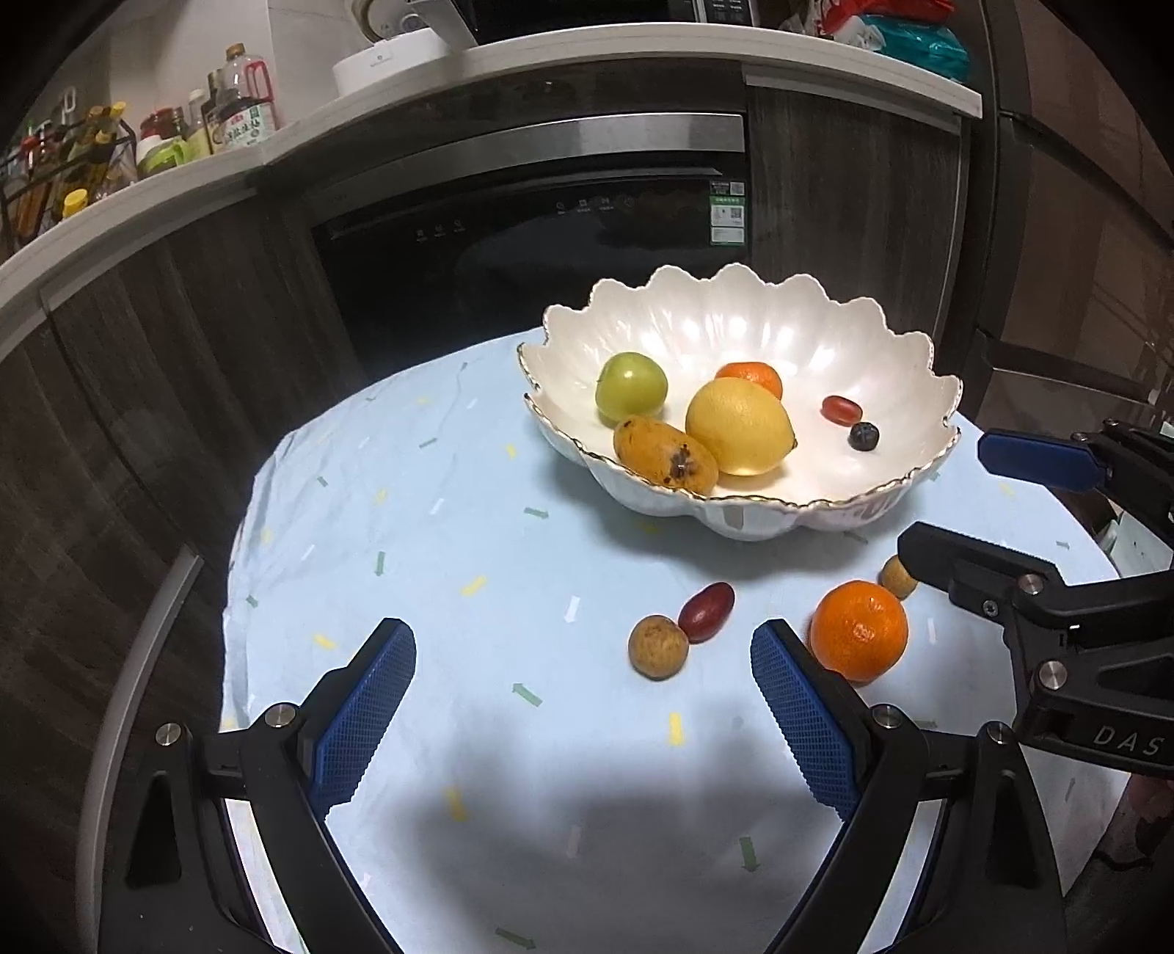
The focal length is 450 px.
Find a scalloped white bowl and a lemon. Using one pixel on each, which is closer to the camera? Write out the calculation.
Scalloped white bowl: pixel (825, 346), depth: about 31.4 cm
Lemon: pixel (743, 425), depth: about 22.1 cm
Comparison: 22.1 < 31.4
Answer: lemon
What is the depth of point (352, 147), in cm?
39.4
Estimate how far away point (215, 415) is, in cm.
40.4
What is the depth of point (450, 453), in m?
0.315
